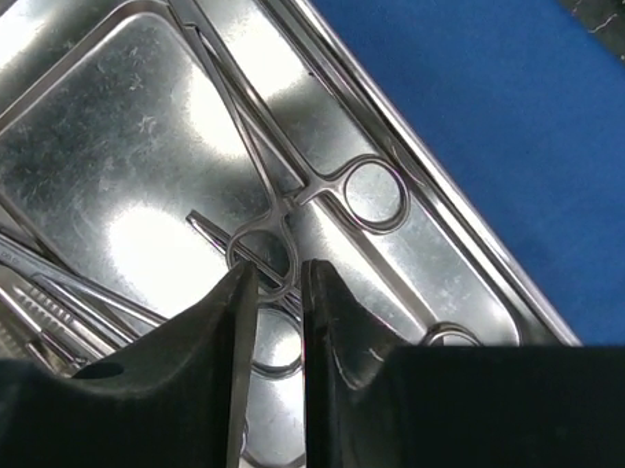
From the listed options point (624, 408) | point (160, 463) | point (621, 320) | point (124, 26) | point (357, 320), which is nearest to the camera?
point (624, 408)

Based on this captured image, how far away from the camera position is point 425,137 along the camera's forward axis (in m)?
0.19

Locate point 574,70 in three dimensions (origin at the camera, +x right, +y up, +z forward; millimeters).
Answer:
(92, 57, 187)

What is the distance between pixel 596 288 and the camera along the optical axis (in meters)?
0.20

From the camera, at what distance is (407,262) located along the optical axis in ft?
0.66

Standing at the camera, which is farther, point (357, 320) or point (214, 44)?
point (214, 44)

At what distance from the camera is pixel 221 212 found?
0.646ft

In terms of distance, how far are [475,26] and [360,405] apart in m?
0.17

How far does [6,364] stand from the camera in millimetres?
34

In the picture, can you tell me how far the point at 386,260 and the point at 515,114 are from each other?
70 mm

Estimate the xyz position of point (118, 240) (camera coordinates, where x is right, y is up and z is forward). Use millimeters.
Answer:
(-71, -2, 199)

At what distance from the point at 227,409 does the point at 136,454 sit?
0.05 metres

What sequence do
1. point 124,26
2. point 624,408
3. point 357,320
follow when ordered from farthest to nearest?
point 124,26 → point 357,320 → point 624,408

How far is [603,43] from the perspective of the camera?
192 millimetres

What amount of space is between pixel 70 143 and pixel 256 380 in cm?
11.2

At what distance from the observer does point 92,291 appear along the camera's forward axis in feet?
0.66

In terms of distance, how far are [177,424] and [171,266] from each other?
141mm

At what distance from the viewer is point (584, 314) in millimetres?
206

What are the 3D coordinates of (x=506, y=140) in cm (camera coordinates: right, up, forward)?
(6.9, 3.3, 19.2)

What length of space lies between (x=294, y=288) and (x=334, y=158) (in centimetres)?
5.1

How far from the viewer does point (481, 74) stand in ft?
0.61

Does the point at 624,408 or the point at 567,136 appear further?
the point at 567,136
